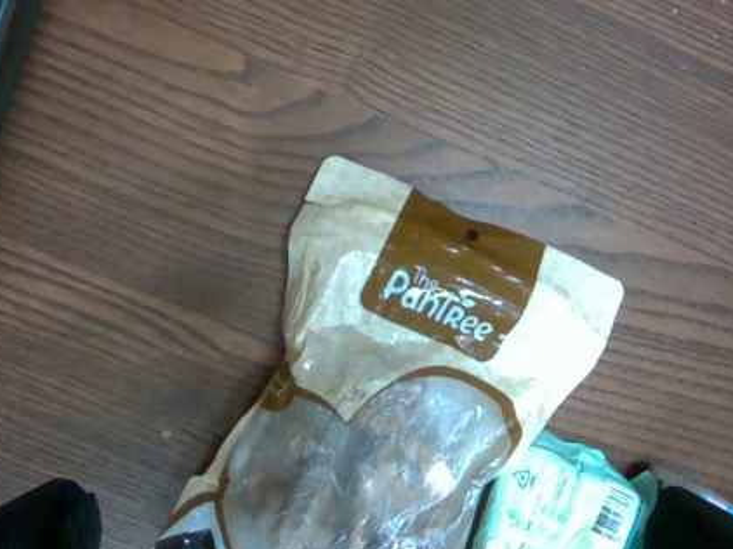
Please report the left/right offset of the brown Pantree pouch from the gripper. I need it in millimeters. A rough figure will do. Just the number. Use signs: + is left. -36
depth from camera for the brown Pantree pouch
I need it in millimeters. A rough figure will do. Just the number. 252
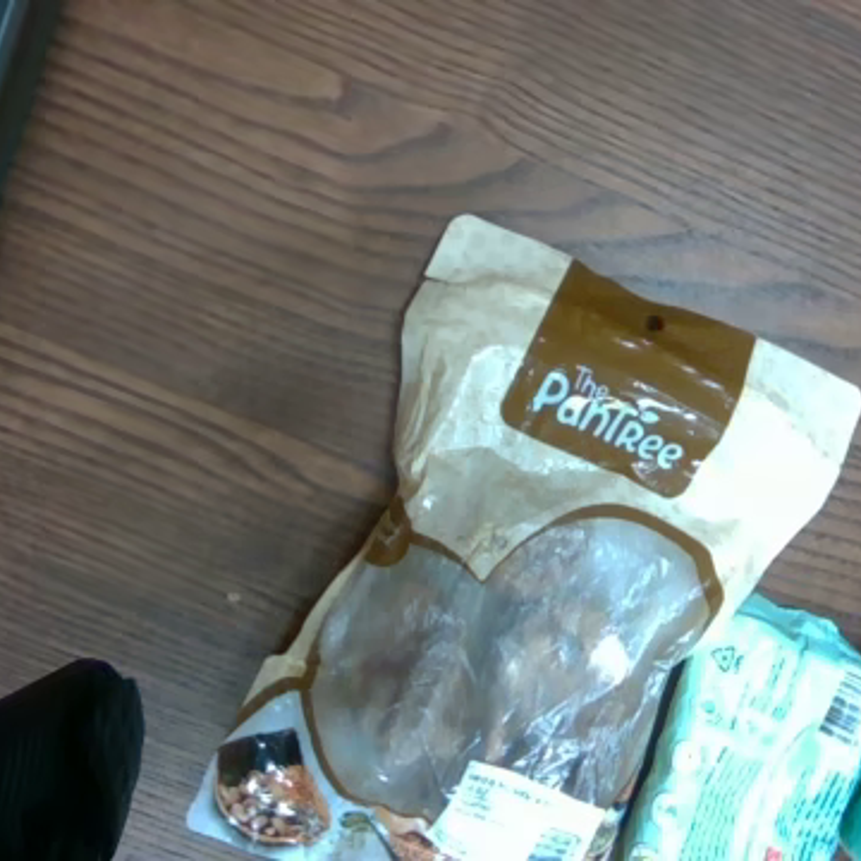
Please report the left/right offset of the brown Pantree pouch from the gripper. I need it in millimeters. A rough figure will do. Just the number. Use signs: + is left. -39
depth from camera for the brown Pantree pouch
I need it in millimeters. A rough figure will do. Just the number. 252
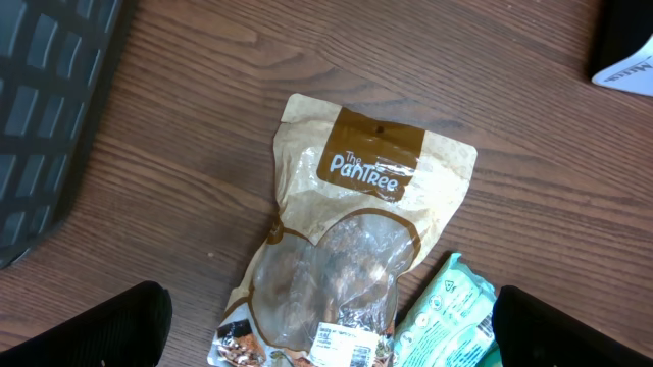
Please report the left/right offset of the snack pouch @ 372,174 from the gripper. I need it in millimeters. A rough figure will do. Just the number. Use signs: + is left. -35
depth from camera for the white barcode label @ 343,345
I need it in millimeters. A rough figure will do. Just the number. 248
